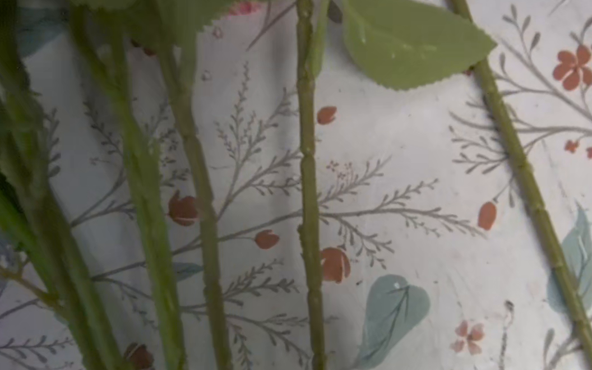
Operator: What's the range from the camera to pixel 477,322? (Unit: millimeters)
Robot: 112 millimeters
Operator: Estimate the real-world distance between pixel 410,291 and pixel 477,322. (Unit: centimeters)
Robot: 2.4 centimeters
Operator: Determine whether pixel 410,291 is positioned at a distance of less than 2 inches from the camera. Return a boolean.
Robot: false
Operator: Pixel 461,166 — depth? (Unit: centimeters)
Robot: 11.9 centimeters
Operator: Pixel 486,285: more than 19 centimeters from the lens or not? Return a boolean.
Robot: false
